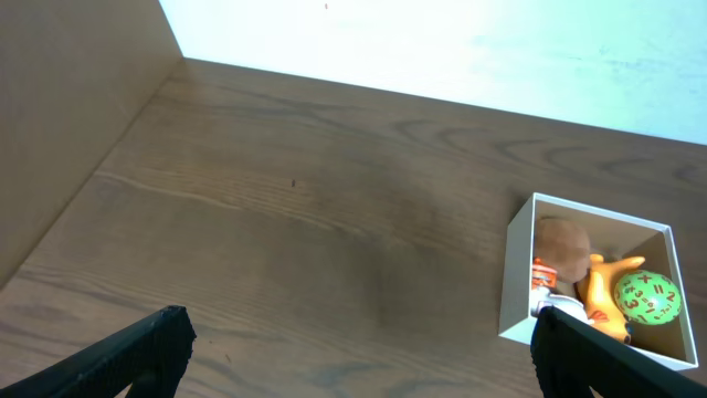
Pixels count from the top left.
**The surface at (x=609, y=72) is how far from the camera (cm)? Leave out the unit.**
62.5

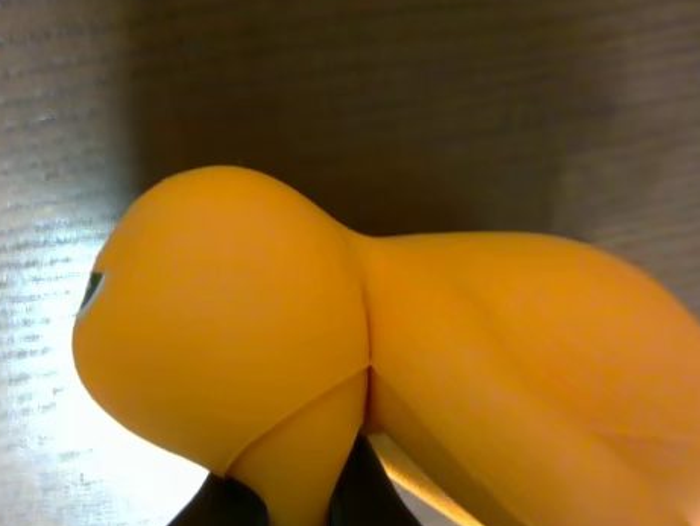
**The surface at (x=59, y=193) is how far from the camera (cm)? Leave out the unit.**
10.2

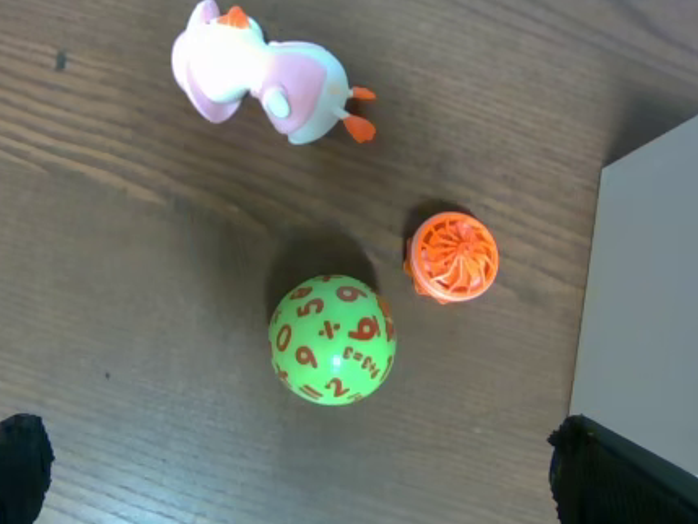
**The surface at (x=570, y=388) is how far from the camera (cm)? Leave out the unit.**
33.7

